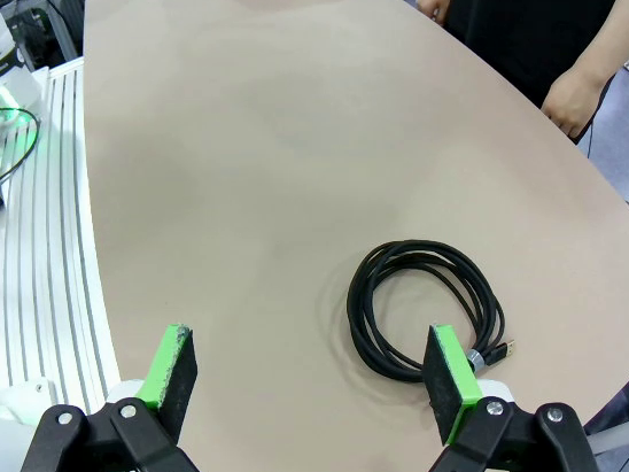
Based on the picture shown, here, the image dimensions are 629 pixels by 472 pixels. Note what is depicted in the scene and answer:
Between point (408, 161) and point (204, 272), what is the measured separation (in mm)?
251

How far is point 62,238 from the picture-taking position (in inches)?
22.41

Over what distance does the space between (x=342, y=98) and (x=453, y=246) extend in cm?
24.6

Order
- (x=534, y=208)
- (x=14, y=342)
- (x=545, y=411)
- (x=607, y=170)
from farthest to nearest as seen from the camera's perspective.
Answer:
(x=607, y=170)
(x=14, y=342)
(x=534, y=208)
(x=545, y=411)

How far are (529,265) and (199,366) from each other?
325 millimetres

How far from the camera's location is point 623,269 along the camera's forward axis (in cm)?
37.2

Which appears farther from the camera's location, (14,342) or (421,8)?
(421,8)

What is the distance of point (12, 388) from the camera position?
41.8cm

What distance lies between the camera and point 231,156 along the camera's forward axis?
45.7cm

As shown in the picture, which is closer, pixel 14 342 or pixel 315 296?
pixel 315 296

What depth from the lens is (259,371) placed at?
0.323 metres

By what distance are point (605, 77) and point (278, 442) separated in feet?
2.240

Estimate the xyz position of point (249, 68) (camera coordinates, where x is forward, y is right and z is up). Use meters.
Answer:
(0.557, -0.092, 0.241)

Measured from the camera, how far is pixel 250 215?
41.1cm

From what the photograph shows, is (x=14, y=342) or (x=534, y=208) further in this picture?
(x=14, y=342)

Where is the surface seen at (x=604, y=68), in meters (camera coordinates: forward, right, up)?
(0.507, 0.466, 0.263)

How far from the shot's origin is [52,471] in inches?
2.57

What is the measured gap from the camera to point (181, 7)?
2.286 ft

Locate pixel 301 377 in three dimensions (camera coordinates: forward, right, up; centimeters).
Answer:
(32.0, -1.0, -11.4)

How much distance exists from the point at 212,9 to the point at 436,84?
442 mm

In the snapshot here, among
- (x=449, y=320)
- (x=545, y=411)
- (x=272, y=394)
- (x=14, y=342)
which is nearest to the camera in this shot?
(x=545, y=411)

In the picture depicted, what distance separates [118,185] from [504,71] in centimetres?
67.0

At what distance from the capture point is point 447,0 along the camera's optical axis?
2.521ft
